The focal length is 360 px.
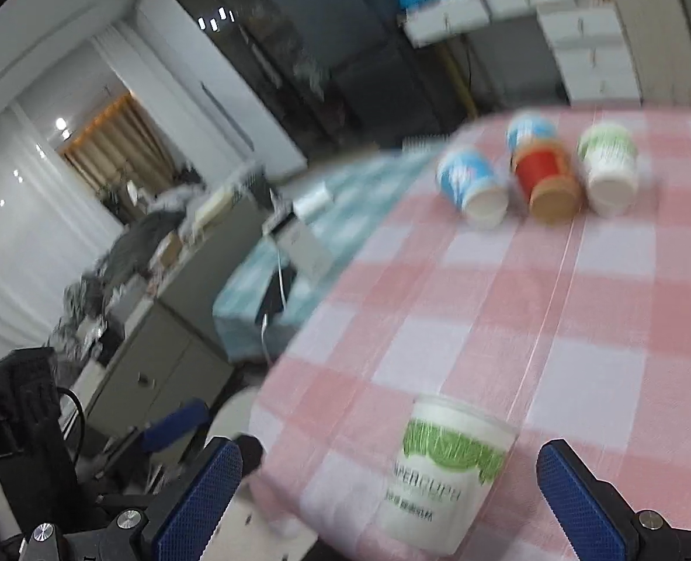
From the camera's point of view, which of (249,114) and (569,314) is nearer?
(569,314)

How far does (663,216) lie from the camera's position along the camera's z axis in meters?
0.236

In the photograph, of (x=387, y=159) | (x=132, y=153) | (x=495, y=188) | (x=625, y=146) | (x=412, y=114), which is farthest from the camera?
(x=132, y=153)

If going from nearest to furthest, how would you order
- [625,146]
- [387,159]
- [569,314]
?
[569,314] < [625,146] < [387,159]

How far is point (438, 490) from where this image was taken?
16.5 cm

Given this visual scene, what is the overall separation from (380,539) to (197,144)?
13.356ft

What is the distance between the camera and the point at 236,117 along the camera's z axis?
134.06 inches

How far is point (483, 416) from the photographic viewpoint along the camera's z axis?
0.563 feet

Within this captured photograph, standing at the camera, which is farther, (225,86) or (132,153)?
(132,153)

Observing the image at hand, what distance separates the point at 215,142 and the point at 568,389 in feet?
13.555

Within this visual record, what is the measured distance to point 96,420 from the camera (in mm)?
911

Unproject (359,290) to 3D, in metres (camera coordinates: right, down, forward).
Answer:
(0.016, 0.011, 0.410)

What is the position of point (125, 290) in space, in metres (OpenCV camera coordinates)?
(-0.875, 0.002, 1.236)

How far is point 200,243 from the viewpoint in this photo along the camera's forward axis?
1169 mm

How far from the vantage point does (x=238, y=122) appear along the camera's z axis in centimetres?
345.7

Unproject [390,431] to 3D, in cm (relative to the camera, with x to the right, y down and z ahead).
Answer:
(3.5, 12.0, 26.8)

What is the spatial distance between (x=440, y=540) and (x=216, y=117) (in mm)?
4173

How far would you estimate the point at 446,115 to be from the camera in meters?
2.052

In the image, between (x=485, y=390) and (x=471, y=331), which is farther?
(x=471, y=331)

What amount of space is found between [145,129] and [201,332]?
371.9cm

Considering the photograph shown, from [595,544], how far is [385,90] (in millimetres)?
2450

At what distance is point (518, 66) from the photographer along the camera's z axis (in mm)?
1853

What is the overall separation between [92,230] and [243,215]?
269.1 cm
